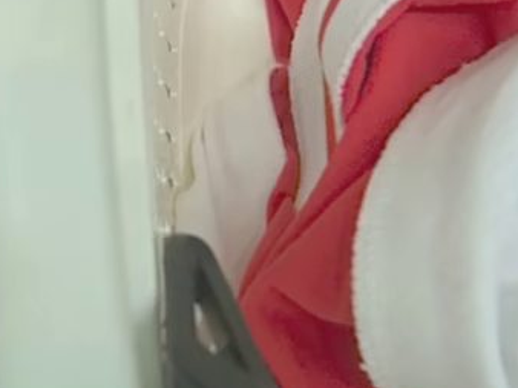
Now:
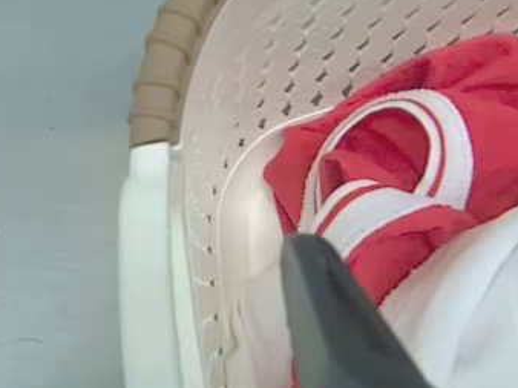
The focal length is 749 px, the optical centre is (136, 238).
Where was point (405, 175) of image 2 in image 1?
out of view
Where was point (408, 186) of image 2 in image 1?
out of view
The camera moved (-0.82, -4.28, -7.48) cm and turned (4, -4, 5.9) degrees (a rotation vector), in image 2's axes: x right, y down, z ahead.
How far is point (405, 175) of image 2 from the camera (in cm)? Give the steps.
Match in image 1: out of view, so can't triangulate
Depth ≈ 23.7 cm
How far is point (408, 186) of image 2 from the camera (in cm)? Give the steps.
Match in image 1: out of view, so can't triangulate
Depth ≈ 23.6 cm
